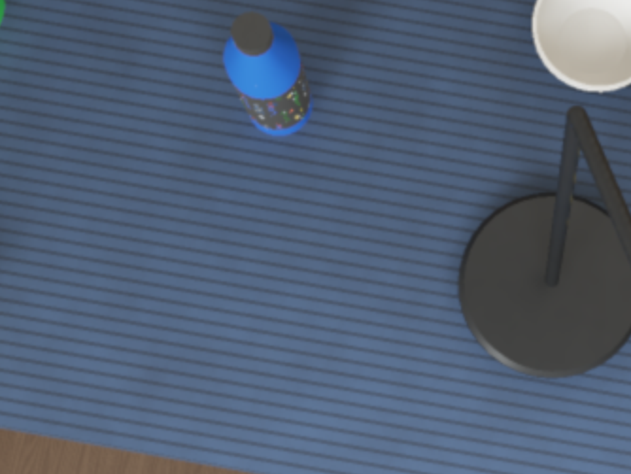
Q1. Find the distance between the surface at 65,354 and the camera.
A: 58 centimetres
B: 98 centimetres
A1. B

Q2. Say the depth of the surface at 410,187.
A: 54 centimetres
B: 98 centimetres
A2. B

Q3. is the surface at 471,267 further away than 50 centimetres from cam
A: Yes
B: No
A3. A

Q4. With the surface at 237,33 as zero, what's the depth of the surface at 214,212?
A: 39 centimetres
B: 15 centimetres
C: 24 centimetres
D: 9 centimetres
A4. B

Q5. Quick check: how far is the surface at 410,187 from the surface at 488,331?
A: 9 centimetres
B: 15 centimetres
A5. B

